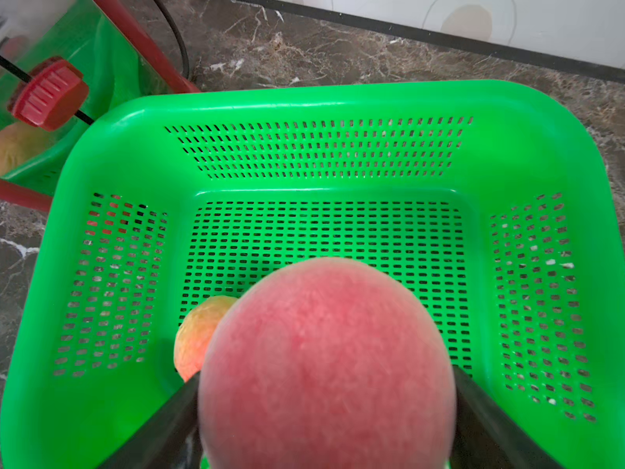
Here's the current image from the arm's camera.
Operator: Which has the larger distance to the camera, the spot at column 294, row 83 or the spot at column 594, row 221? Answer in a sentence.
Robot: Comparing the spot at column 594, row 221 and the spot at column 294, row 83, the more distant object is the spot at column 294, row 83.
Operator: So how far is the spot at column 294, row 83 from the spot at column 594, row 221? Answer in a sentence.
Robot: In the real scene, the spot at column 294, row 83 and the spot at column 594, row 221 are separated by 11.7 inches, point to point.
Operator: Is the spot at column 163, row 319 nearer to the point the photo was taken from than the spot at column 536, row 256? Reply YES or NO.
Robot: NO
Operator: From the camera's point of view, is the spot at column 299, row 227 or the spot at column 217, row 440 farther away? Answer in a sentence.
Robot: Given the spot at column 217, row 440 and the spot at column 299, row 227, the farther one from the lens is the spot at column 299, row 227.
